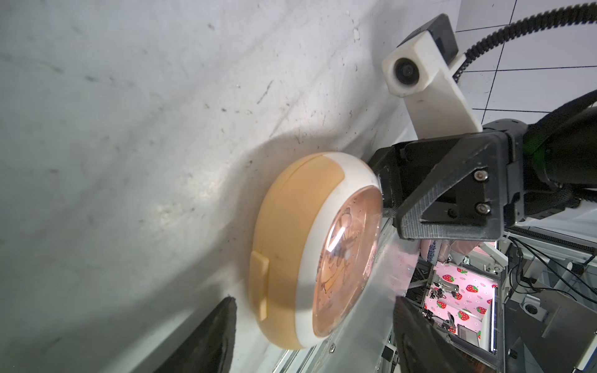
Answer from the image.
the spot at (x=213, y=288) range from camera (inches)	4
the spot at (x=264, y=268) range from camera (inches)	4
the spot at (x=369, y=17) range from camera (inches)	6
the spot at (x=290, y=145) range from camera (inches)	4
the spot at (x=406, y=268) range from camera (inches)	23
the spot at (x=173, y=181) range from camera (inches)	3
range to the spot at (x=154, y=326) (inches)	3
